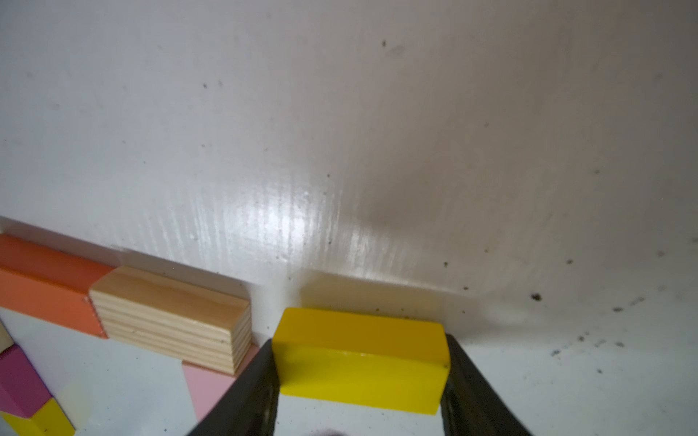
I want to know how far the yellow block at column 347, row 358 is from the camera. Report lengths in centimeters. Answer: Approximately 8.0cm.
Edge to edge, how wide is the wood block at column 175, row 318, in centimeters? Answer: Just about 3.1cm.
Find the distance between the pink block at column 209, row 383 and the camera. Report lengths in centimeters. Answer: Close to 11.5cm.
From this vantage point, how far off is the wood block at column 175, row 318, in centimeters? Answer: 9.7cm or so.
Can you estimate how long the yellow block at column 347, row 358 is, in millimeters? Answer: It measures roughly 58mm.
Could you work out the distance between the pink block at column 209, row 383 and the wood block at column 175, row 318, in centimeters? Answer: Approximately 4.0cm.
